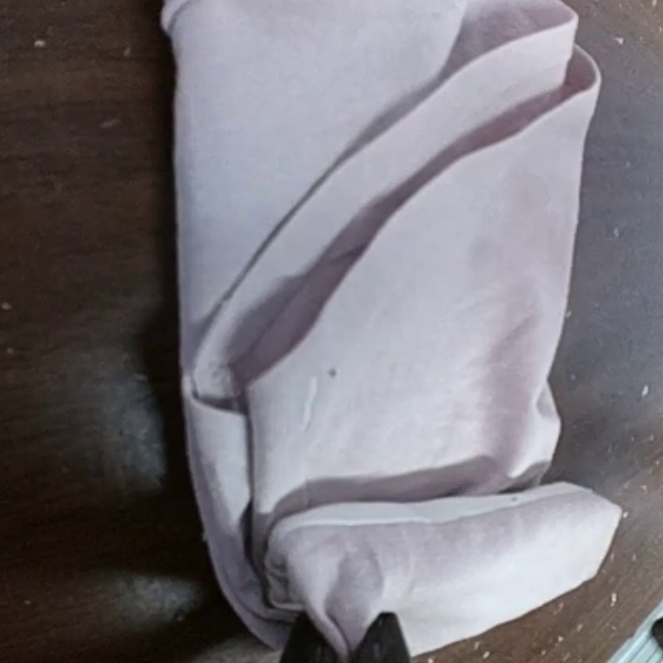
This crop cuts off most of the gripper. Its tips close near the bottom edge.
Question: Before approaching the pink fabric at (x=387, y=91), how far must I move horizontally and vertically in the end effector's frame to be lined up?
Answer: 0.006 meters right, 0.090 meters up

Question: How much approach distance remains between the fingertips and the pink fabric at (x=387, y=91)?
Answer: 0.041 meters

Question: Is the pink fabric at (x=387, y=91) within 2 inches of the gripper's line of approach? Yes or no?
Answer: no

